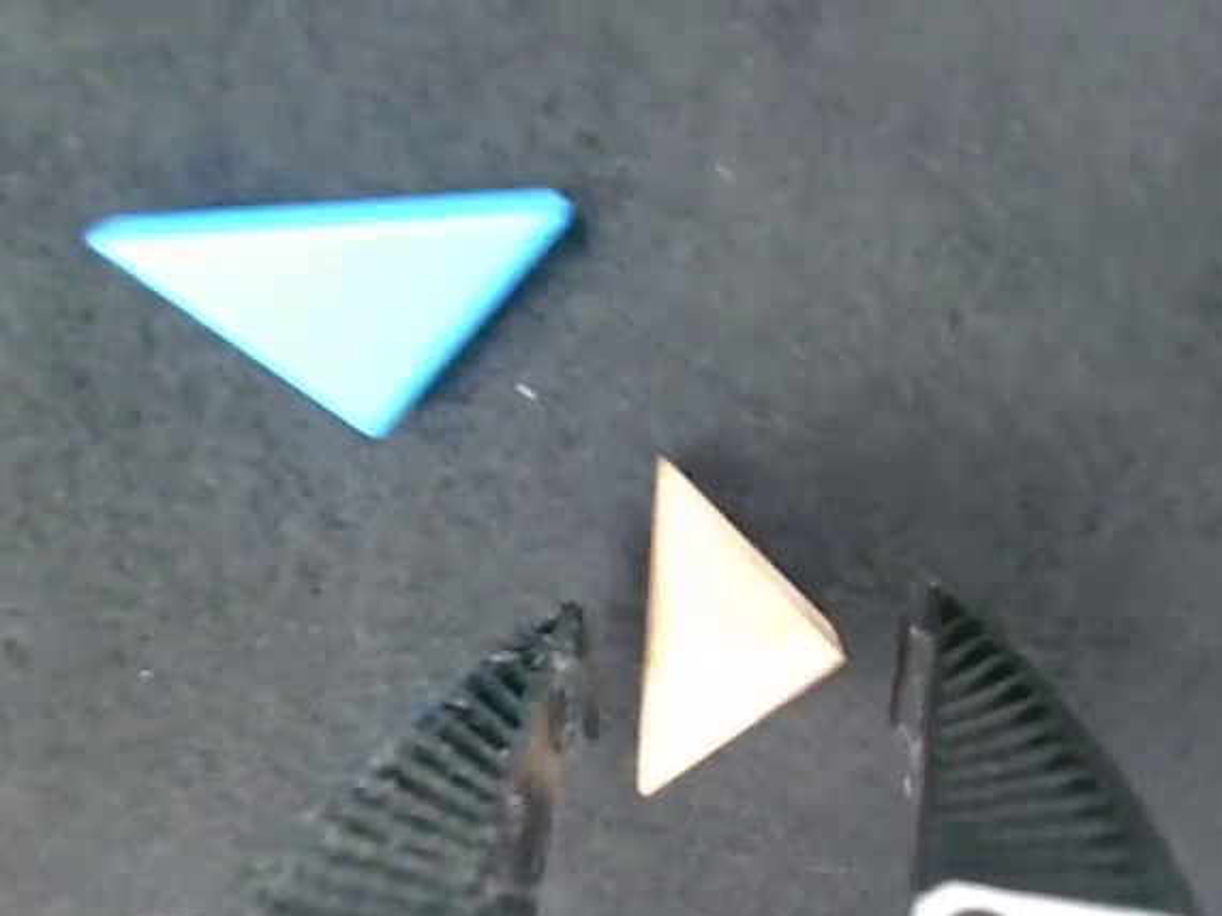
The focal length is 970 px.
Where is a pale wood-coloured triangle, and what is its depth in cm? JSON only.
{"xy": [728, 634], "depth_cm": 12.5}
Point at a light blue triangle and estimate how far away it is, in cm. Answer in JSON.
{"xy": [343, 289], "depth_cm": 10.6}
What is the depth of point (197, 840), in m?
0.145
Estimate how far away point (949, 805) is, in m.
0.091
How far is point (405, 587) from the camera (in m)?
0.129
